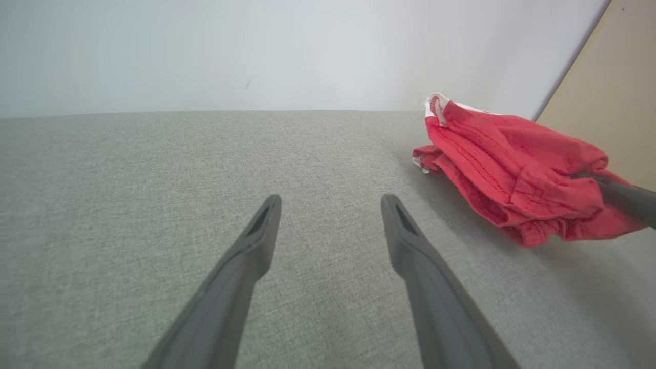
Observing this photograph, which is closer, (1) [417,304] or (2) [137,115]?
(1) [417,304]

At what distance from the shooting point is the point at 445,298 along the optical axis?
0.064 metres

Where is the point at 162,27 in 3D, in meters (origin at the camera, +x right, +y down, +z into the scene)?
(-0.260, -0.263, 0.370)

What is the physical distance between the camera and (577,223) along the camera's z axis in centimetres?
18.9

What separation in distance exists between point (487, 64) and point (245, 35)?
717 mm

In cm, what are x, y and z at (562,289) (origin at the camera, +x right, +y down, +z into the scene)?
(19.9, 8.0, 19.9)

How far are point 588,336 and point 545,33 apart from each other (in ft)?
3.128

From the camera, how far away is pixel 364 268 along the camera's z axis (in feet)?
0.554

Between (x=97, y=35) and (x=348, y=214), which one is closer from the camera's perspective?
(x=348, y=214)

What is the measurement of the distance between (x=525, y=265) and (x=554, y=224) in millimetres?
43

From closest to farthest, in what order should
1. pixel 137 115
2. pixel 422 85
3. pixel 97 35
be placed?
pixel 137 115
pixel 97 35
pixel 422 85

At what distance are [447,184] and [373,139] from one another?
0.113 metres

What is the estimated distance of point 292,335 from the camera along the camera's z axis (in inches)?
5.02

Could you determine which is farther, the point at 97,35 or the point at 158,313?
the point at 97,35

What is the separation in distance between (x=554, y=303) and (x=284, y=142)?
28.9 centimetres

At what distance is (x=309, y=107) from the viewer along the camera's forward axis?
0.567 metres

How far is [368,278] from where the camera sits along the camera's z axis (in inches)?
6.44

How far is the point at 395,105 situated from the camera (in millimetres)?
682

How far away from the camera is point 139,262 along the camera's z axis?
137 millimetres

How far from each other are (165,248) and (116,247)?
0.026m

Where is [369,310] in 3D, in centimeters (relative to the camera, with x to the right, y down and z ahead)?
(2.5, 6.9, 14.7)

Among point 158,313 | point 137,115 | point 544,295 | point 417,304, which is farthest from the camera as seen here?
point 137,115

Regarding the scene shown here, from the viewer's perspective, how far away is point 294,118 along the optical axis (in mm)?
354
